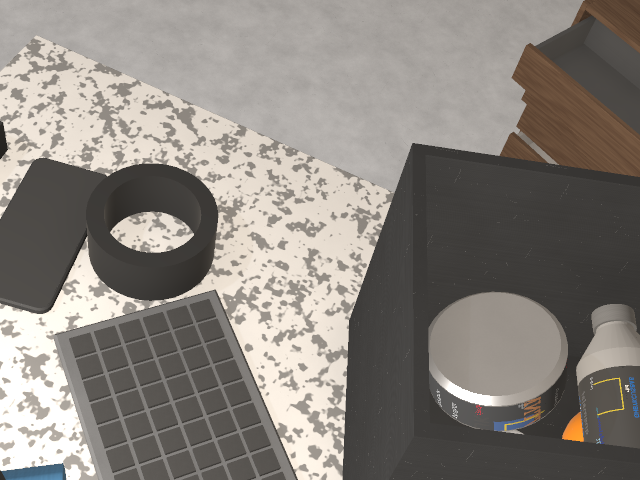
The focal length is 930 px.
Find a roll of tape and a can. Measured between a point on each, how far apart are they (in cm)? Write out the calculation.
Roll of tape: pixel (151, 197), depth ≈ 78.2 cm
Can: pixel (497, 361), depth ≈ 54.6 cm
Gap in the image plane ≈ 26.8 cm
Depth gap = 78.2 - 54.6 = 23.6 cm
Distance = sqrt(gap in the image plane^2 + depth gap^2) = sqrt(26.8^2 + 23.6^2) = 35.7 cm
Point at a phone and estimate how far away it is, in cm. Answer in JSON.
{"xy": [43, 233], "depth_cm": 75.8}
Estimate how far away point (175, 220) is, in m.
0.797
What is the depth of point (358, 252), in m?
0.808
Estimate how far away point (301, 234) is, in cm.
80.9
